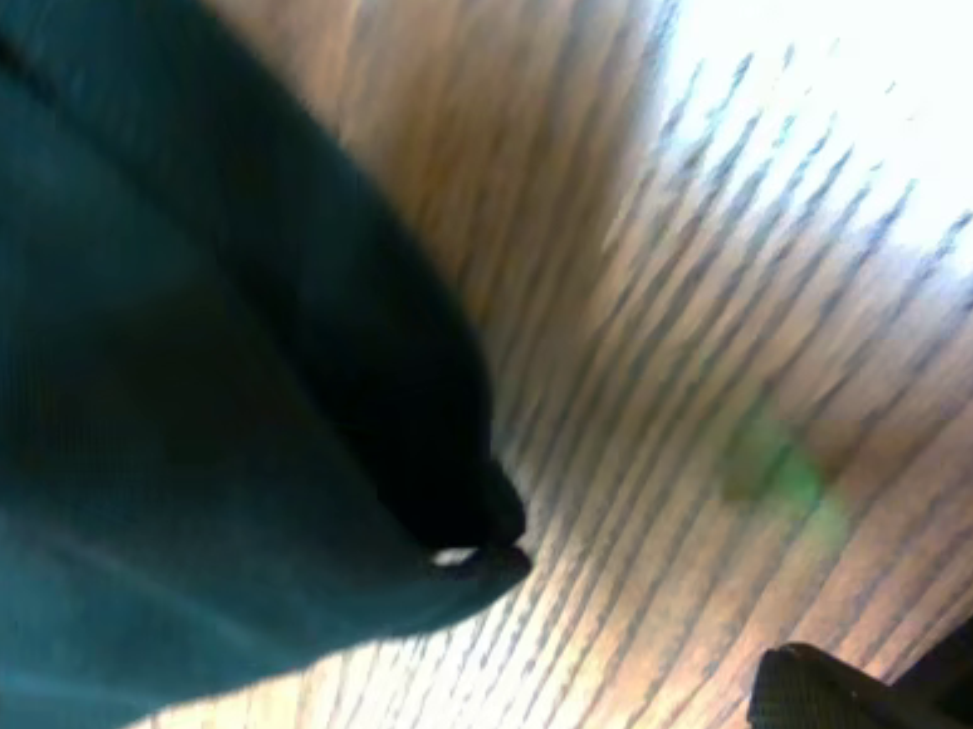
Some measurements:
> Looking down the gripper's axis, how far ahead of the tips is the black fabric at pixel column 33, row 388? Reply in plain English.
23 millimeters or so.
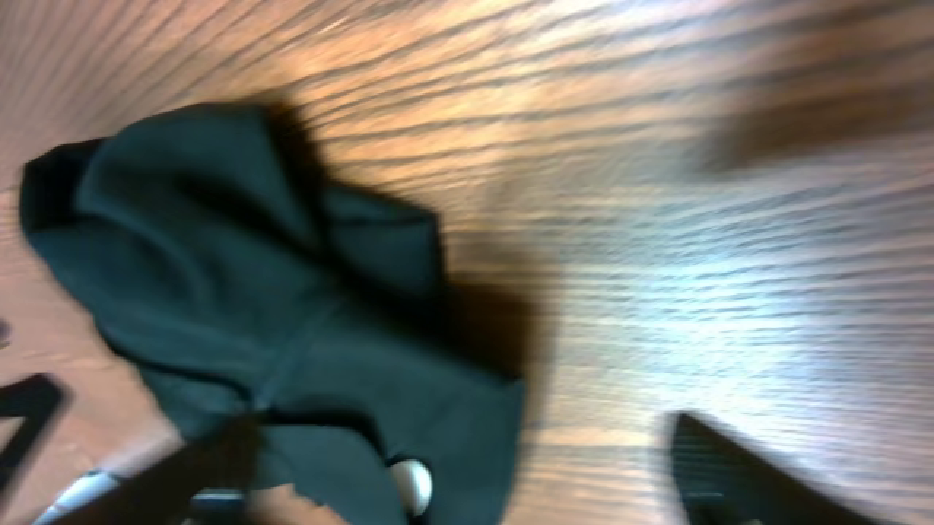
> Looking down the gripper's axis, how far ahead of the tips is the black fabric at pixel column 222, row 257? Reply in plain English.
83 millimeters or so.
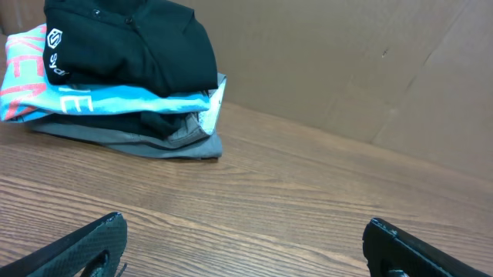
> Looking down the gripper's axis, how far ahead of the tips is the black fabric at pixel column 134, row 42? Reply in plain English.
259 millimeters or so.
